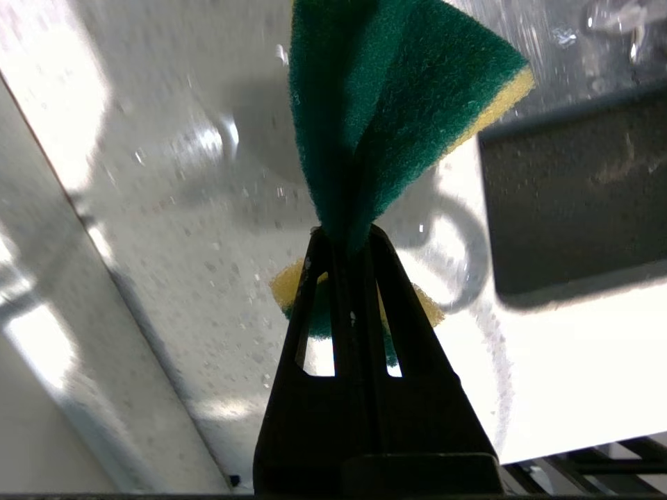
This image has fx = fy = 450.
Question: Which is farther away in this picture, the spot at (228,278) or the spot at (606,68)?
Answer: the spot at (606,68)

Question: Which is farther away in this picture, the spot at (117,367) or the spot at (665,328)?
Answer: the spot at (665,328)

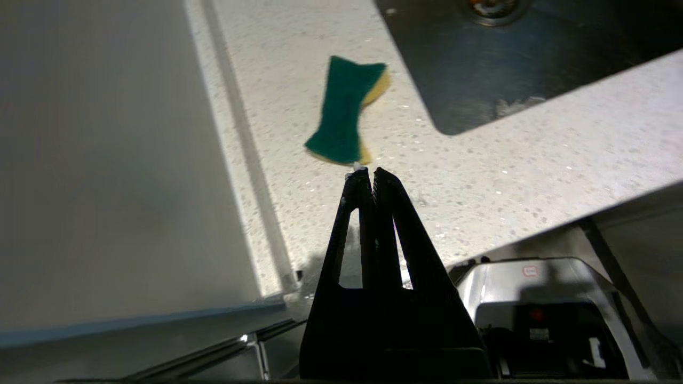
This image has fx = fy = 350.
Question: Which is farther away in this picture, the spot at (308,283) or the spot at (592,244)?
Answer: the spot at (592,244)

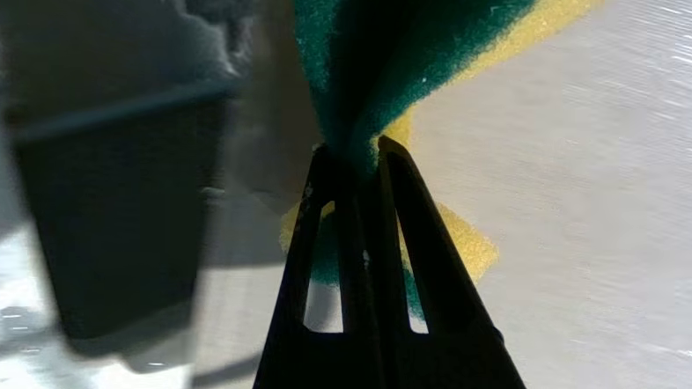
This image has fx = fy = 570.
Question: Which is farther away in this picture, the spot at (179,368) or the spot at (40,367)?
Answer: the spot at (179,368)

